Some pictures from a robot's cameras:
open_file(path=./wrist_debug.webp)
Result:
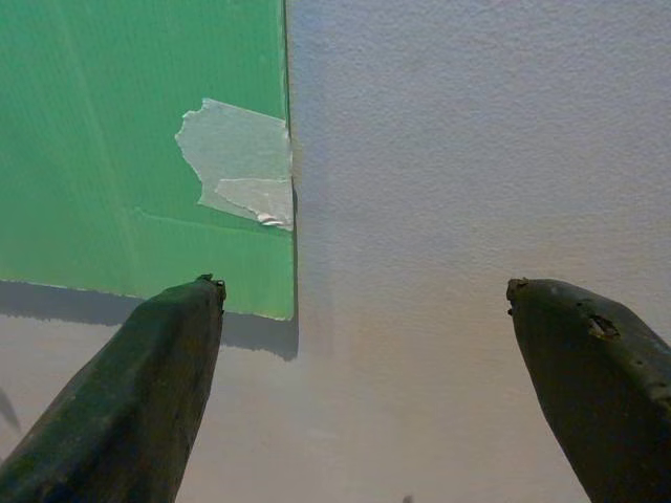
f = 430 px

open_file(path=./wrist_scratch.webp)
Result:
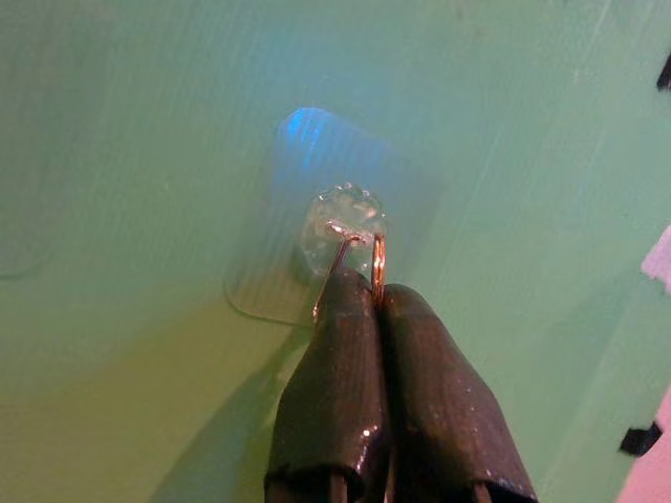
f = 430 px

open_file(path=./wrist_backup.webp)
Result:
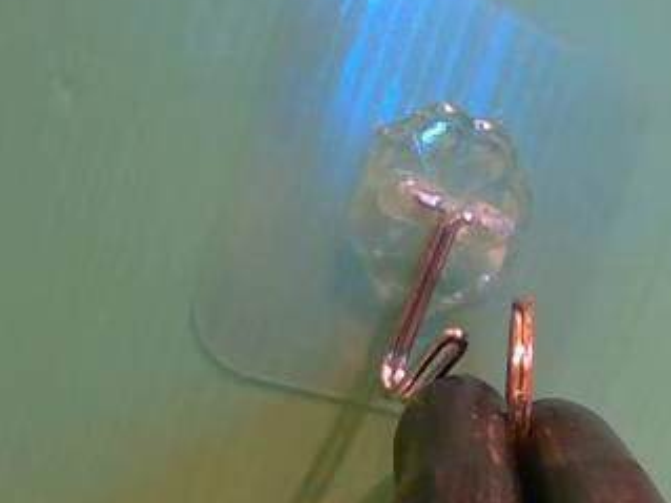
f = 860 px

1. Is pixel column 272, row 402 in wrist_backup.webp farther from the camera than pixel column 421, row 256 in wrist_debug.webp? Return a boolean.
false
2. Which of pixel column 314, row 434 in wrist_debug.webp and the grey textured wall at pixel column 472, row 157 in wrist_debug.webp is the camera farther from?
pixel column 314, row 434 in wrist_debug.webp
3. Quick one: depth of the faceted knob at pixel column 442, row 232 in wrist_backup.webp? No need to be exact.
about 0.11 metres
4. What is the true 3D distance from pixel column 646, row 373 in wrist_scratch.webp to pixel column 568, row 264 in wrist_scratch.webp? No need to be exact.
about 0.11 metres
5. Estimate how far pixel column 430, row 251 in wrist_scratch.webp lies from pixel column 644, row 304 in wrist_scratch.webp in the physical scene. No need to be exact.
about 0.14 metres
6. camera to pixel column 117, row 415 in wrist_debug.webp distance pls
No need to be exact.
about 0.06 metres
